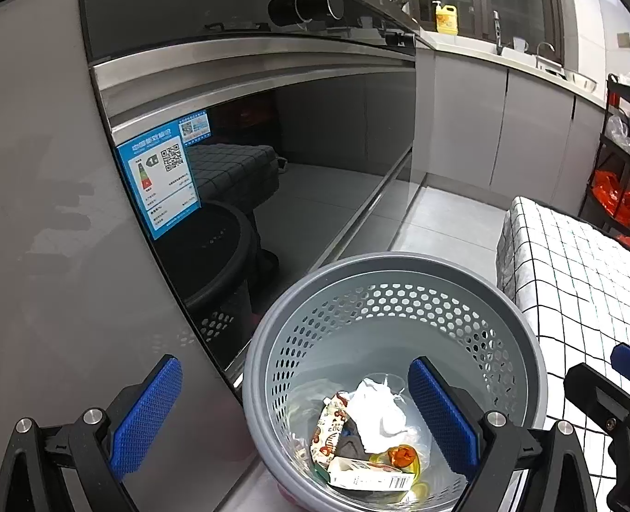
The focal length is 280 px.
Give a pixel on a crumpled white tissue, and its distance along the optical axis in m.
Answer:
(376, 413), 0.344 m

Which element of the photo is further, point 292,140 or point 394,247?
point 394,247

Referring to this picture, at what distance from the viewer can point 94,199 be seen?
11.8 centimetres

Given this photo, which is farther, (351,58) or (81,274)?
(351,58)

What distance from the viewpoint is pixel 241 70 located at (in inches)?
7.36

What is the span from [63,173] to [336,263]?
0.253m

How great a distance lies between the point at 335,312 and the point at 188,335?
170 mm

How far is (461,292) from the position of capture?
0.919 feet

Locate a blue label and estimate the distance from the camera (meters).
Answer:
(162, 173), 0.153 meters

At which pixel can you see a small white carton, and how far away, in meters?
[369, 480], 0.247 meters

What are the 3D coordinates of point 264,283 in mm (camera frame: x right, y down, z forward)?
(-55, 30, 303)

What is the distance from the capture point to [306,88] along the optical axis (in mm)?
263

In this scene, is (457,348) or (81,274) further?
(457,348)

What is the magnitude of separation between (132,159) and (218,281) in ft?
0.435

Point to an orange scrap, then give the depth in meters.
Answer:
(402,454), 0.308 meters

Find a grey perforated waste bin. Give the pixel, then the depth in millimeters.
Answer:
[388,265], 305 millimeters

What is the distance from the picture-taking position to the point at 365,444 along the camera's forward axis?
0.314 metres

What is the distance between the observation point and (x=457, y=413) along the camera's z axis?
0.070m

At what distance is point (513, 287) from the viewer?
33.9 cm

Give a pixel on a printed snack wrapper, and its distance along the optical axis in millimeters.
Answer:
(330, 431), 324 millimeters

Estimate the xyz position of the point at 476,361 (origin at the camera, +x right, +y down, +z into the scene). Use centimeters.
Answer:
(19.1, 11.8, 27.5)

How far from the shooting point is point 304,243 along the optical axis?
364 millimetres

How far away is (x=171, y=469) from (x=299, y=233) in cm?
32.7
